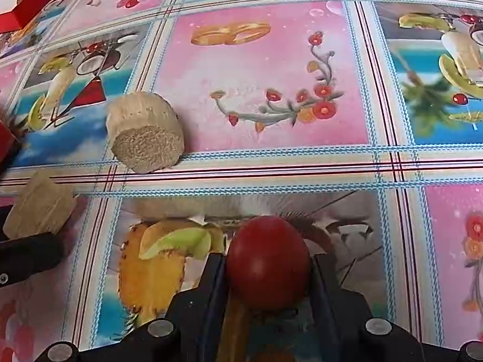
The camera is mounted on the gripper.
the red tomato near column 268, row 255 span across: 3 cm.
